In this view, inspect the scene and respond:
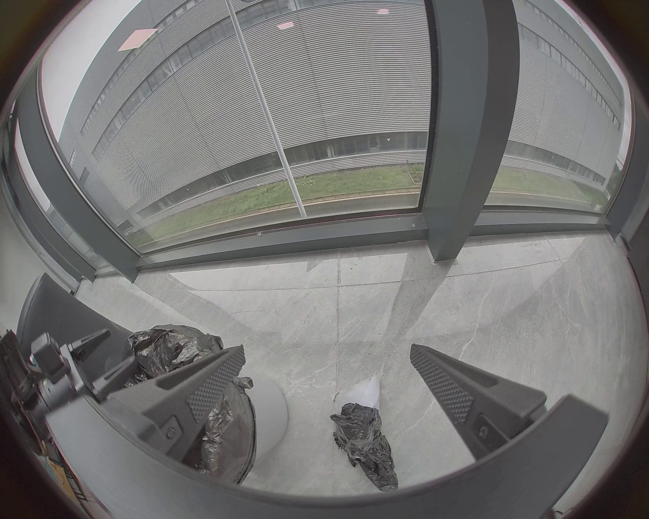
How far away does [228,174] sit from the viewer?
0.413 m

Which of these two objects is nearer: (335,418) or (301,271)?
(335,418)

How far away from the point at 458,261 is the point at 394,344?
0.285m

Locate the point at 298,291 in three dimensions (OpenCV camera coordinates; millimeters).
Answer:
(-64, 81, 458)

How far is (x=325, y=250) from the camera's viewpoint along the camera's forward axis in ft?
1.711

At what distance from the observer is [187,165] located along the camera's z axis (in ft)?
1.241

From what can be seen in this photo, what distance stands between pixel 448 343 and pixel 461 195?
0.296m

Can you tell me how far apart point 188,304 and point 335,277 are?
0.513 m

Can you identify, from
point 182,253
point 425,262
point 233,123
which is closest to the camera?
point 233,123

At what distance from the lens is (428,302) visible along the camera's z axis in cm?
36.5

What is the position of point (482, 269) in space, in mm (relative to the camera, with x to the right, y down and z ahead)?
(426, 24, 370)

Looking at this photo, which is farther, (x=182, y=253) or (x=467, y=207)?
(x=182, y=253)

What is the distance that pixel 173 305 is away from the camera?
20.54 inches

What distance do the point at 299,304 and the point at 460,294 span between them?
1.314 ft

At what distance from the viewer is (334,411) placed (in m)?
0.279

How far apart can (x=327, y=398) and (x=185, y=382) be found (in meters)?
0.344

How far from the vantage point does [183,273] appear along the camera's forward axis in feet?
2.009

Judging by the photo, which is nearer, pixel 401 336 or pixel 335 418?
pixel 335 418

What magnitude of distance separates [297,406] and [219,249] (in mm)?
537

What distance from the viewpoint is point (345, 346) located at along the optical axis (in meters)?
0.352

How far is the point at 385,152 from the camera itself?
35.9 centimetres

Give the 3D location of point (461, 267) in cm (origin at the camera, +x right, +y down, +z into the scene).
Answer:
(36.6, 1.9, 39.0)

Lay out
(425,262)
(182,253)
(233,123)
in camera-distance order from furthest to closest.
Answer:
(182,253) → (425,262) → (233,123)
